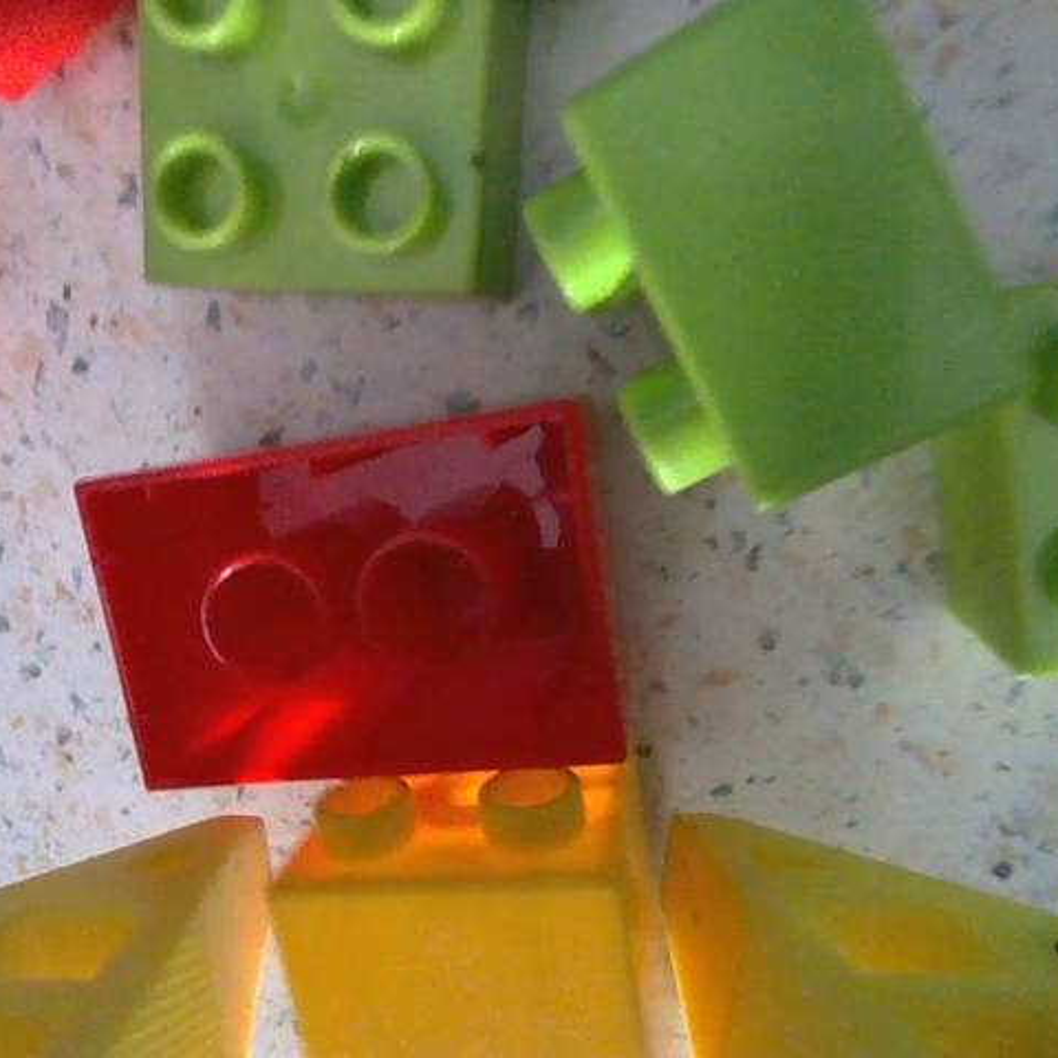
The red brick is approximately 3.1cm in width.
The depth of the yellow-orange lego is 7.2cm.
